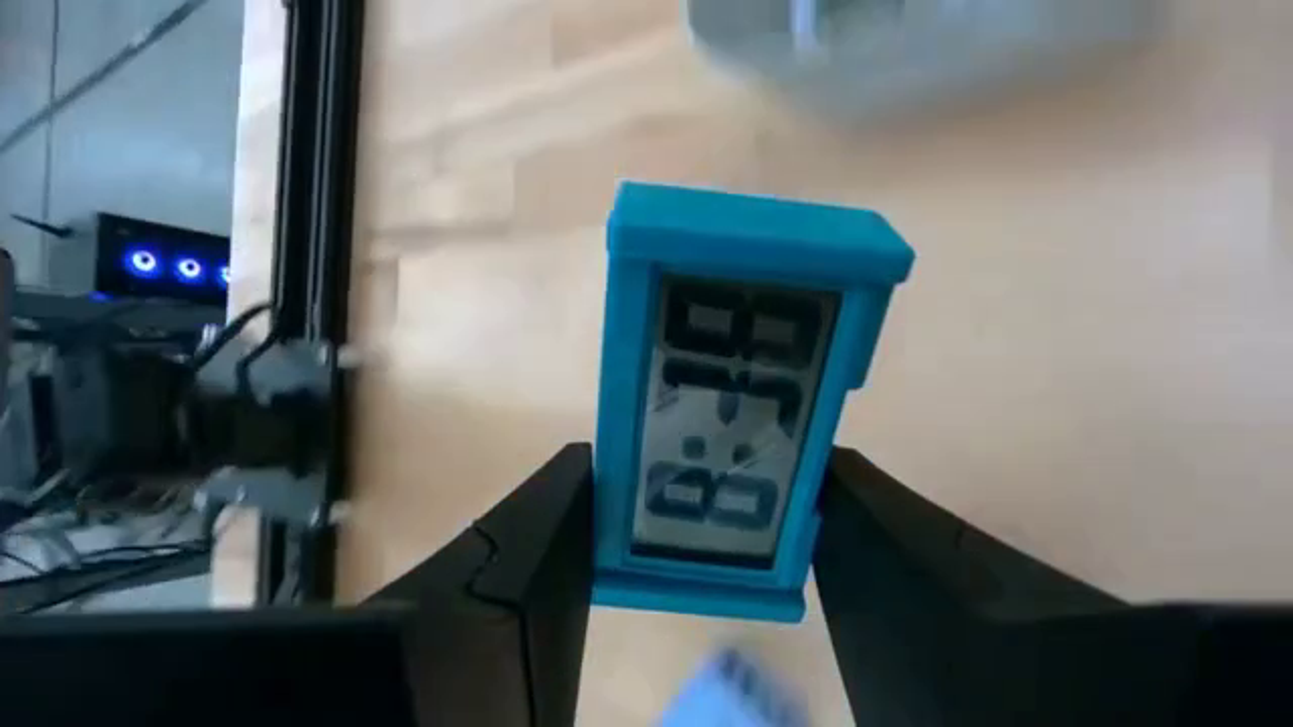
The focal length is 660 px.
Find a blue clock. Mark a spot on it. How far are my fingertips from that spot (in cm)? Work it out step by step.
Where the fingertips would meet: at (707, 470), depth: about 10.9 cm
Blue clock: at (752, 279), depth: about 7.6 cm
Ahead = object depth - fingertip depth = 7.6 - 10.9 = -3.3 cm
Right of the fingertips: about 0.2 cm
Down from the fingertips: about -2.8 cm
Distance = sqrt(ahead^2 + right^2 + down^2) = sqrt((-3.3)^2 + 0.2^2 + (-2.8)^2) = 4.3 cm
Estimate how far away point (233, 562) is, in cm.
54.4
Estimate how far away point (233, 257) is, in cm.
57.5
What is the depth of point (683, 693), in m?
0.263
